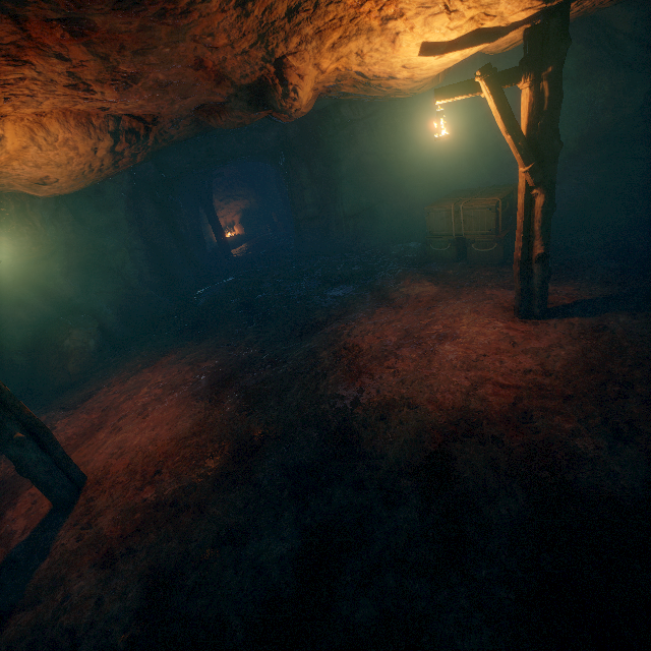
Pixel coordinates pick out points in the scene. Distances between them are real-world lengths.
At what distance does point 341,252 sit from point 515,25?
373 inches

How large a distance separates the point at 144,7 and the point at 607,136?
10922 mm

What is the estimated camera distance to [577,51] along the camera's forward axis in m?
7.97

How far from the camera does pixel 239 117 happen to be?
6.40 meters

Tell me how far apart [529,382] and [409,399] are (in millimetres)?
1822

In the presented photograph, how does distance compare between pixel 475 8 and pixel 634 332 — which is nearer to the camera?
pixel 475 8

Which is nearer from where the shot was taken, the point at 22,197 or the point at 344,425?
the point at 344,425

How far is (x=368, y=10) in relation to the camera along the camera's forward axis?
3891 millimetres

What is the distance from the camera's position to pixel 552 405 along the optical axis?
4582mm

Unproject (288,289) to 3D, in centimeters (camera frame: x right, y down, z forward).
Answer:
(-129, -126, 1134)

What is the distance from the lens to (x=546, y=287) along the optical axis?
6.11m

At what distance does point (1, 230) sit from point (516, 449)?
470 inches

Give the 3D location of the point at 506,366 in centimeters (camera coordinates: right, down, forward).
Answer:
(300, 69, 541)

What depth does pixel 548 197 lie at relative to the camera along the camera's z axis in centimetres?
530

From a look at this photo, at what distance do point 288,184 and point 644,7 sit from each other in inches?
410

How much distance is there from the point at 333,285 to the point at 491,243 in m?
4.73

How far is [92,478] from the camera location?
5.53 meters

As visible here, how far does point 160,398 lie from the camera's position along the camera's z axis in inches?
281

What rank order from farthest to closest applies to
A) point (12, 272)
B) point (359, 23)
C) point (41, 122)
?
1. point (12, 272)
2. point (41, 122)
3. point (359, 23)

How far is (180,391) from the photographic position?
7125 millimetres

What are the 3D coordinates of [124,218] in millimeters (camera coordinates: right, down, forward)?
(-7469, -3990, 12102)

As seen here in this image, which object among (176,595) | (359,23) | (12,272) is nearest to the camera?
(176,595)

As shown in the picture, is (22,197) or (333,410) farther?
(22,197)
